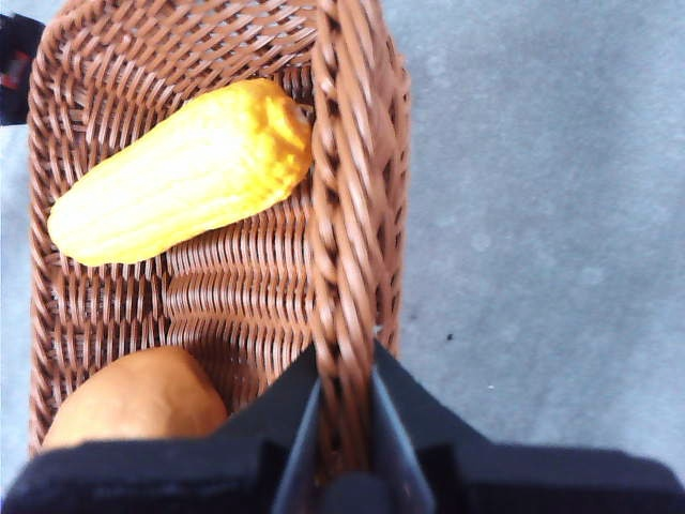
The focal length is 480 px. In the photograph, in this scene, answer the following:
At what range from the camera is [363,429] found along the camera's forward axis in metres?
0.105

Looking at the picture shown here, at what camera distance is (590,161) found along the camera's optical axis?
277mm

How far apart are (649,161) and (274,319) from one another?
22.4 centimetres

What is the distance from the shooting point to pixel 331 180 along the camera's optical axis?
107 mm

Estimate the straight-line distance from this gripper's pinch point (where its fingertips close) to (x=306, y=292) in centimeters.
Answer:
5.1

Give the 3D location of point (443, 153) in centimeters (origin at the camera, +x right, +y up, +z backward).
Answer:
(5.9, 6.5, -30.6)

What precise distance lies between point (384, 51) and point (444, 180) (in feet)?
0.633

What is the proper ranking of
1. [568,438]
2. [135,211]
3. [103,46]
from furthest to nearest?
[568,438] → [103,46] → [135,211]

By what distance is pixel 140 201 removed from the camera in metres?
0.177

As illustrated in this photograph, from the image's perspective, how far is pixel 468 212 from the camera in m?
0.294

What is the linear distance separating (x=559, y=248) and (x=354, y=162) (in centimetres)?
20.5

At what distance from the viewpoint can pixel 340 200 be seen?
0.351 ft

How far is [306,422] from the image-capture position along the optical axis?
0.301 ft

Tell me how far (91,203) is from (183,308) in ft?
0.204

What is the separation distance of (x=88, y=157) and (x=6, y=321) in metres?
0.249

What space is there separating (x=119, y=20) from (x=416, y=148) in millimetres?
182

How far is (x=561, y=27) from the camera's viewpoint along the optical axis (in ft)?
0.973

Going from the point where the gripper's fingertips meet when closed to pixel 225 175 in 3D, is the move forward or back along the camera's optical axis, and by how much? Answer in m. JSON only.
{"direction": "forward", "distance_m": 0.020}

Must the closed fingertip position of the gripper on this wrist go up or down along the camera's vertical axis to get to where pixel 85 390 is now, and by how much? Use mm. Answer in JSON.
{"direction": "down", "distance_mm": 26}

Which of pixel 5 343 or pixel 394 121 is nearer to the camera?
pixel 394 121

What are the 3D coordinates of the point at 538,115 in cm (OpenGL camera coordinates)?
(11.3, 8.4, -29.1)

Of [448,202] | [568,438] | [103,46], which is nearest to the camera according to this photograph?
[103,46]

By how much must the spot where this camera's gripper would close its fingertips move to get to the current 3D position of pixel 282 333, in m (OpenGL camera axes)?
(-0.026, -0.004, -0.049)

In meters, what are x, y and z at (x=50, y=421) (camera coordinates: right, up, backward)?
(-0.128, -0.071, -0.206)

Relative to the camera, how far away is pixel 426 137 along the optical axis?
0.312 m

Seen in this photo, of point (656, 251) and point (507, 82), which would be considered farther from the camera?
point (507, 82)

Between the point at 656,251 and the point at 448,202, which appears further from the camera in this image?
the point at 448,202
